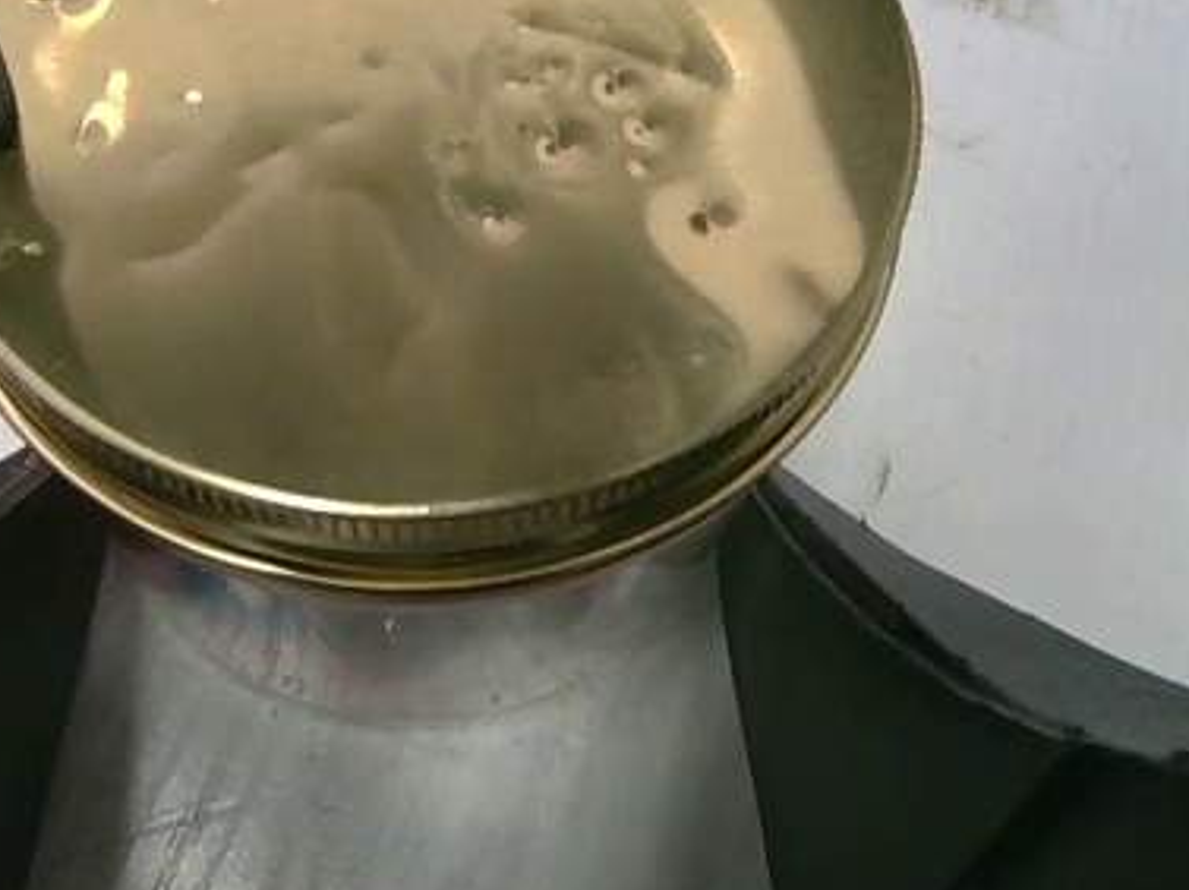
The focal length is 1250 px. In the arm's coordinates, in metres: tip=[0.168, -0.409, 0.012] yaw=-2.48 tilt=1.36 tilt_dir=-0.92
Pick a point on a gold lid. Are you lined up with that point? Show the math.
Gold lid: pixel (436, 228)
Going straight down, the gripper lands at: (406, 478)
Error right in the image ≈ 0.002 m
Error up in the image ≈ -0.004 m
Image right, in the arm's axes = (cos(yaw), sin(yaw)) = (cos(-2.48), sin(-2.48)) = (-0.789, -0.614)
Image up, in the arm's axes = (-sin(yaw), cos(yaw)) = (0.614, -0.789)
Move = error right · image right + error up · image up = 0.002 · (-0.789, -0.614) + (-0.004) · (0.614, -0.789) = (-0.004, 0.002) m
Goal = tip + move = (0.168, -0.409) + (-0.004, 0.002) = (0.164, -0.407) m
Distance to move = √((-0.004)² + 0.002²) = 0.004 m
Lined up (within 0.02 m)? 0.004 < 0.02, so yes
